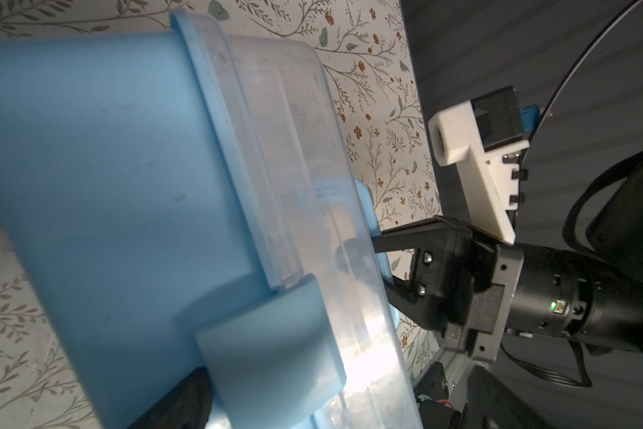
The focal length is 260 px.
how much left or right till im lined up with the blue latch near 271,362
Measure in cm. 2.3 centimetres to the left
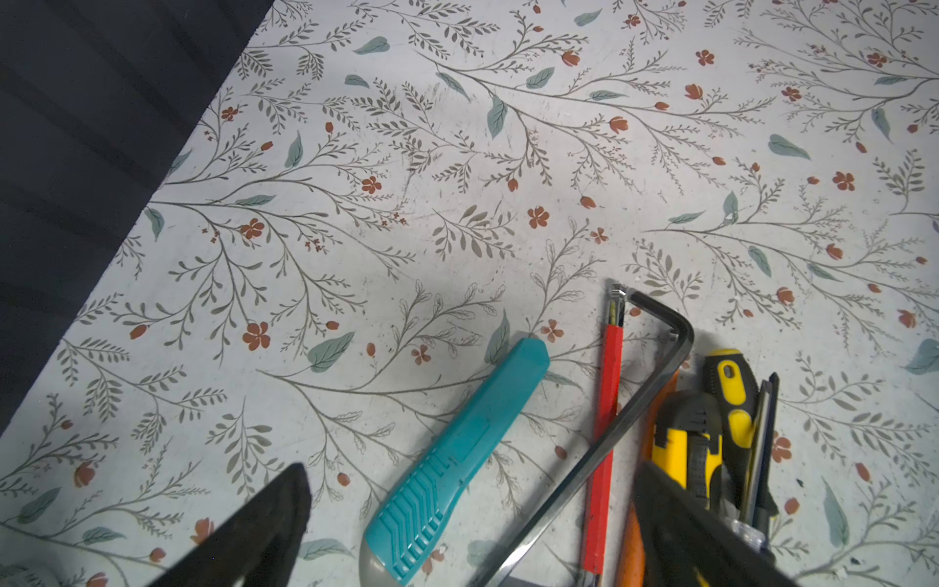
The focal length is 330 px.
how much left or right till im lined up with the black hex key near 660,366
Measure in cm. 11.4 centimetres to the right
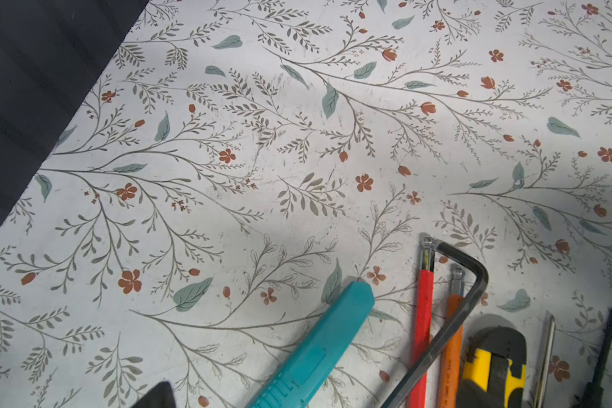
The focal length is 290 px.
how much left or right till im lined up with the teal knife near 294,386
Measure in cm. 1.2 centimetres to the left
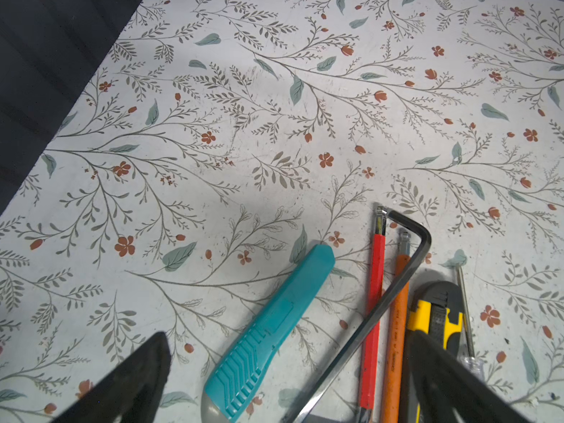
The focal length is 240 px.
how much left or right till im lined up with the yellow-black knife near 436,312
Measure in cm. 12.1 centimetres to the right
